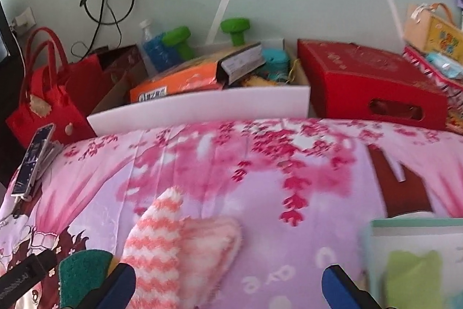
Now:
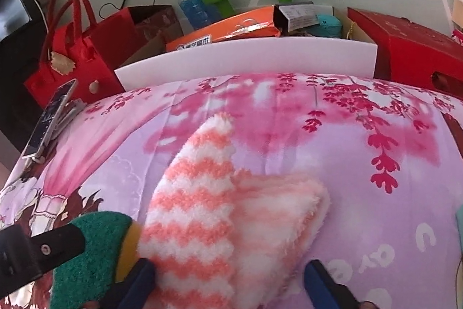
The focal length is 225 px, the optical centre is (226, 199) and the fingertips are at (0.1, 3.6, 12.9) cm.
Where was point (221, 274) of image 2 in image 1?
[172, 289]
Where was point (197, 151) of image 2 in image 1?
[158, 213]
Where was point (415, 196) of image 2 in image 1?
[320, 226]
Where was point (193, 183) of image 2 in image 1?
[155, 233]
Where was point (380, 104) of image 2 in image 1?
[303, 147]
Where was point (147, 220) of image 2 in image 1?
[123, 254]
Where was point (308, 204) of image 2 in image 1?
[223, 242]
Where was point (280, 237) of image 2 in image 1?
[205, 263]
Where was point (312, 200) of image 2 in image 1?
[226, 240]
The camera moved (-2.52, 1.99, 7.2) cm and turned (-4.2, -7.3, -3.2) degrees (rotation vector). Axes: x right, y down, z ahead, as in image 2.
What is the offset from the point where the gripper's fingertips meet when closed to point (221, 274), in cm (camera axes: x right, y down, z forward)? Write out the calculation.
Same point in image 1: (172, 289)
Lens distortion: too large to triangulate
Depth ≈ 9.7 cm
Right of the camera ≈ -0.2 cm
Down from the camera ≈ 3.4 cm
From the fingertips = (right, down, depth) - fingertips = (-0.2, 3.4, 9.7) - (0.1, 3.6, 12.9) = (-0.3, -0.2, -3.2) cm
If I closed now, would that point be between the fingertips? maybe
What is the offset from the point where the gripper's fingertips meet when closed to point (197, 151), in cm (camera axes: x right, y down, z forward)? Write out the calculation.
Same point in image 1: (158, 213)
Lens distortion: small
Without the rotation = (158, 213) rotated by (4.2, 7.3, 3.2) degrees = (188, 193)
Parallax in y = 193 - 151 = 42 px
Pixels from centre = 193 - 199 = -6 px
Depth = (focal length × move down - pixels from centre × move ahead) / parallax = (225 × 1.99 - (-6) × 7.2) / 42 = (447.75 - (-43.2)) / 42 = 490.95 / 42 = 11.7 cm
Right of the camera = (x - centre x) × depth / focal length = (197 - 226) × 11.7 / 225 = -1.5 cm
Down from the camera = (y - centre y) × depth / focal length = (151 - 199) × 11.7 / 225 = -2.5 cm
From the fingertips = (right, down, depth) - fingertips = (-1.5, -2.5, 11.7) - (0.1, 3.6, 12.9) = (-1.6, -6.1, -1.2) cm
If I closed now, would that point be between the fingertips? no
